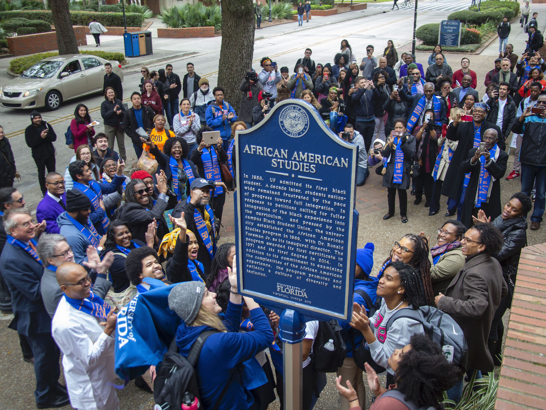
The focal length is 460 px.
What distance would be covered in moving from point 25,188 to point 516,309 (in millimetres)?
9661

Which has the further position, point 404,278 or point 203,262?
point 203,262

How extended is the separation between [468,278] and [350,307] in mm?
1430

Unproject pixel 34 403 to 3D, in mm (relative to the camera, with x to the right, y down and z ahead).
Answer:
(-2284, 1899, 4440)

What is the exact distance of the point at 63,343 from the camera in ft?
11.4

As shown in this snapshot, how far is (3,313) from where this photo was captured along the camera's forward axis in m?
5.75

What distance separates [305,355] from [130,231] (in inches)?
106

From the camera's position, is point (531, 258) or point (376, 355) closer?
point (376, 355)

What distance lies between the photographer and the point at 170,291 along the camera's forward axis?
3085 mm

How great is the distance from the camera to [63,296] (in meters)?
3.67

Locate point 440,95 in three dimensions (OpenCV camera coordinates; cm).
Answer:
(324, -212, 885)

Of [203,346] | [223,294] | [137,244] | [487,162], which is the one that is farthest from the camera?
[487,162]

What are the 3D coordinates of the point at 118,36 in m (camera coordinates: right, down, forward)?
(-10.97, -11.92, 32.71)

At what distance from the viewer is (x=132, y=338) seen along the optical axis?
9.67 ft

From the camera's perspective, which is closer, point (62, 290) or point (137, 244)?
point (62, 290)

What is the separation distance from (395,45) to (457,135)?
21.2 meters

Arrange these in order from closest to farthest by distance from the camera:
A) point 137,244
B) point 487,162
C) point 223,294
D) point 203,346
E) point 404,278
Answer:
point 203,346 < point 404,278 < point 223,294 < point 137,244 < point 487,162

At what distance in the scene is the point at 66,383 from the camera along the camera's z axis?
3631mm

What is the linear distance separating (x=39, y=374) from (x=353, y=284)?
3.16 m

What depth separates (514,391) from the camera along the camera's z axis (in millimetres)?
2892

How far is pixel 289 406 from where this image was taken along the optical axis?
3316mm

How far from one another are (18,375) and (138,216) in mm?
2019

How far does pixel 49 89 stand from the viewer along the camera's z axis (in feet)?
50.3
